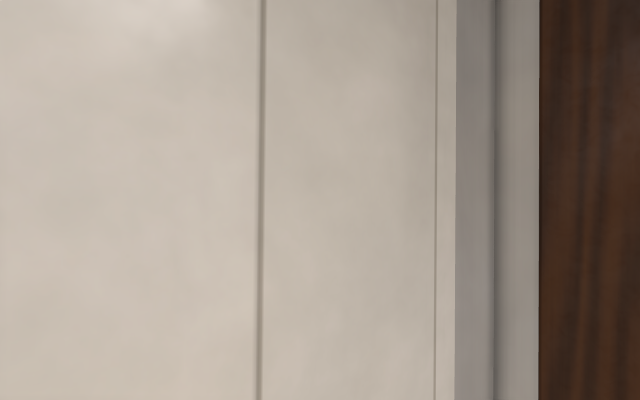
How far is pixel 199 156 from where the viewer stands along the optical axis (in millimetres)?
248

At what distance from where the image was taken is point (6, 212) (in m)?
0.19

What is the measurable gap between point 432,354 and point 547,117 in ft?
1.65

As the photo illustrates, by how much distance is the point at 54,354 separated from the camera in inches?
7.79

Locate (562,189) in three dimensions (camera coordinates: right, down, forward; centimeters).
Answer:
(41.8, -1.8, 67.3)

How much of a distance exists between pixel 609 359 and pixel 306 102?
0.65 metres

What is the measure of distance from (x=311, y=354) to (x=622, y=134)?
0.61 m

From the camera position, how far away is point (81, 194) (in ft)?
0.68

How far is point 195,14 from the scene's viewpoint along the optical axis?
247mm

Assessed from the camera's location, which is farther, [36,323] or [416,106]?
[416,106]

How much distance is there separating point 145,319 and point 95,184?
0.268ft

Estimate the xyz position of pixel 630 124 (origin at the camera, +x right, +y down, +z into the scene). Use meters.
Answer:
(0.480, -0.117, 0.603)

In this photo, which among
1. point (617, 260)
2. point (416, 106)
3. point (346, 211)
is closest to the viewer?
point (346, 211)

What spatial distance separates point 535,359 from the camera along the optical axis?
706 millimetres

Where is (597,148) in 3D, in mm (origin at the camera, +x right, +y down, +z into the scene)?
(451, -84, 635)

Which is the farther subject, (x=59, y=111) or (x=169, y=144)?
(x=169, y=144)

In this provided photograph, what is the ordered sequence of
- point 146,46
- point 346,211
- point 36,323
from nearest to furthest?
point 36,323, point 146,46, point 346,211

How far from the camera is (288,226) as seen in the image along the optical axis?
0.29 m

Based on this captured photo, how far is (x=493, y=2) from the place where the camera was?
2.521 ft

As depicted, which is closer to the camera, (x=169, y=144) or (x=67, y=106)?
(x=67, y=106)

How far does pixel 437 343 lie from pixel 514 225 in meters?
0.41

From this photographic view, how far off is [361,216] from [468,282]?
44.4 centimetres

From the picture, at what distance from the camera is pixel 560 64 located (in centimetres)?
67.8
